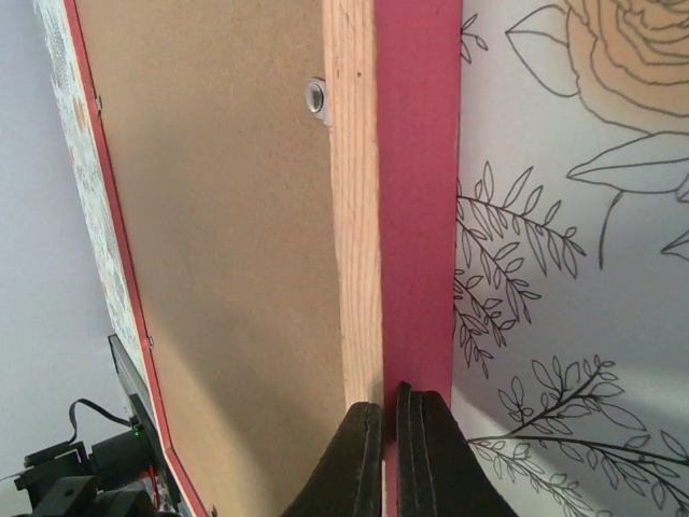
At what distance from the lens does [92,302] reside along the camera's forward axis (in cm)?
82.7

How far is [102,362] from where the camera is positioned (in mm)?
859

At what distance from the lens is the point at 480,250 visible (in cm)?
8.6

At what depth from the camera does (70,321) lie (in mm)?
815

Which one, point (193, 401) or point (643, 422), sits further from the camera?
point (193, 401)

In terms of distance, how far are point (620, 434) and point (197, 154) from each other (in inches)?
6.84

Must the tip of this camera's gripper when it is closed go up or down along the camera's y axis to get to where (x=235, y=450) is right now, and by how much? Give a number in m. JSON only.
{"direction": "down", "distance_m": 0.068}

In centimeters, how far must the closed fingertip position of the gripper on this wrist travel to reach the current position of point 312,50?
8.6

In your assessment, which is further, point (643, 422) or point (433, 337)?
point (433, 337)

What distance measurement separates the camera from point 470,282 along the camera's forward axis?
0.297ft

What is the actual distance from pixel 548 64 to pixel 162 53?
0.591ft

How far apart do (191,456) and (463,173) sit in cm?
33.9

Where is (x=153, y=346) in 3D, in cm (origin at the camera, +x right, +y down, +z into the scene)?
(-14.9, 6.9, 37.4)

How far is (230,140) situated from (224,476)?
0.706 feet

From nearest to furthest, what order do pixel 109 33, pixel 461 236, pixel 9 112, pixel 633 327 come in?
1. pixel 633 327
2. pixel 461 236
3. pixel 109 33
4. pixel 9 112

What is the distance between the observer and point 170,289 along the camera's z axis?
0.283 metres

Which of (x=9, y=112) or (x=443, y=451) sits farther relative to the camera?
(x=9, y=112)

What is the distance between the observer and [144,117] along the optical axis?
0.794ft

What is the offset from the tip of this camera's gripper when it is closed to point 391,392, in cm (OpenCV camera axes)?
(0.0, -0.8, -0.3)

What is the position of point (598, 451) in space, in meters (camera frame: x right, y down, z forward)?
(0.043, 0.033, 0.074)

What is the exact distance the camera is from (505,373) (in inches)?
3.47

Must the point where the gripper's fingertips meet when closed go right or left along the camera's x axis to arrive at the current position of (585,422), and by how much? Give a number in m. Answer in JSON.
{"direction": "right", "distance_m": 0.032}

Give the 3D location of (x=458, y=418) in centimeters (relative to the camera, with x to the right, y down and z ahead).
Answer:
(2.6, 3.6, 10.3)

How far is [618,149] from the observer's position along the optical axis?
0.201 ft

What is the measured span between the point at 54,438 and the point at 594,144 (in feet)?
3.288

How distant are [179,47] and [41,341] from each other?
2.581ft

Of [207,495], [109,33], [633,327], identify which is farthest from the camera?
[207,495]
